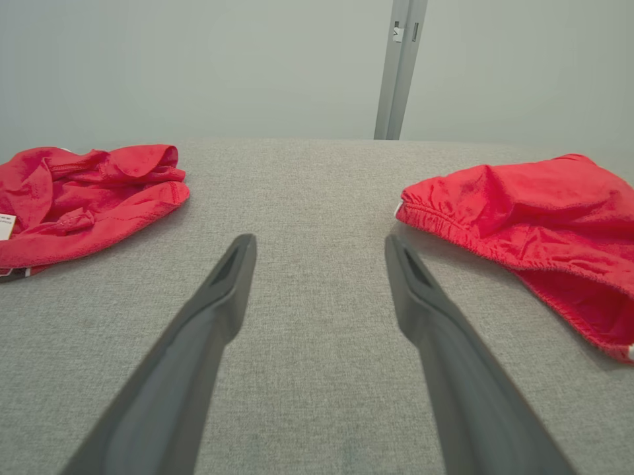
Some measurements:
Operator: Out of the spot at x=593, y=364 and the spot at x=20, y=96, which is closer in?
Robot: spot at x=593, y=364
Operator: Which is farther away in this picture, the spot at x=393, y=154 or the spot at x=558, y=258?
Robot: spot at x=393, y=154
Operator: Work out how far the spot at x=455, y=70 is from the camera's viewpoint. Measure in cm. A rough figure will do.
Robot: 72
Operator: Tell me if the spot at x=34, y=336 is nearer to the camera than 10 centimetres.
Robot: no
